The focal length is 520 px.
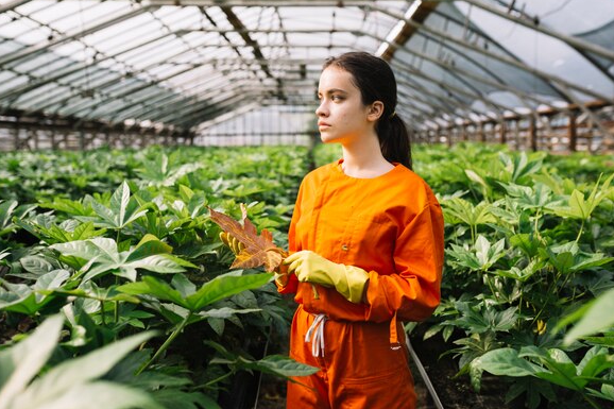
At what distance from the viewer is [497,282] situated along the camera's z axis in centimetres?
177

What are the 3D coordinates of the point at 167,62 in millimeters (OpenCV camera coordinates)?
(-4502, -4587, 16672)

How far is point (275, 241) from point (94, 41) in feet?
44.0

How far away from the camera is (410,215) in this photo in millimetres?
1356

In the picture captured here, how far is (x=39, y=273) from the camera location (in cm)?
123

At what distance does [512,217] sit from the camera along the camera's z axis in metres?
1.81

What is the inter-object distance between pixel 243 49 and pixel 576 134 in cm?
1098

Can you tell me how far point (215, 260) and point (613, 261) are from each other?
4.78 ft

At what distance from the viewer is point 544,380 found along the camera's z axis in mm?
1495

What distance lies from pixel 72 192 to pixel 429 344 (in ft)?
9.16

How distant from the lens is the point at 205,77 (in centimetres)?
2160

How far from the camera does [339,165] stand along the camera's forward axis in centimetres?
160

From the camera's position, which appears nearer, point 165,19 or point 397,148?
point 397,148

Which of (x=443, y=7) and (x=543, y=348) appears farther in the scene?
(x=443, y=7)

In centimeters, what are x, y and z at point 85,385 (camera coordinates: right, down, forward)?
(-22, 18, 51)

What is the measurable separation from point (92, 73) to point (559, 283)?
16790 mm

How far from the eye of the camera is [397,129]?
1.60 m

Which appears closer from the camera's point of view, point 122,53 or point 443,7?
point 443,7

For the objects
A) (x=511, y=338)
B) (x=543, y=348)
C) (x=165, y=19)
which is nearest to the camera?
(x=543, y=348)

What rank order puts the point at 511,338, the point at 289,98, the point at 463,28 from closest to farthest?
the point at 511,338, the point at 463,28, the point at 289,98

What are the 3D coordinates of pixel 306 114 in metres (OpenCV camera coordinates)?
(-0.03, -5.85, 33.52)

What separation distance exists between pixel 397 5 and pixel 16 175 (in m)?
10.3

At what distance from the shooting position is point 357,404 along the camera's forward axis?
4.69 ft
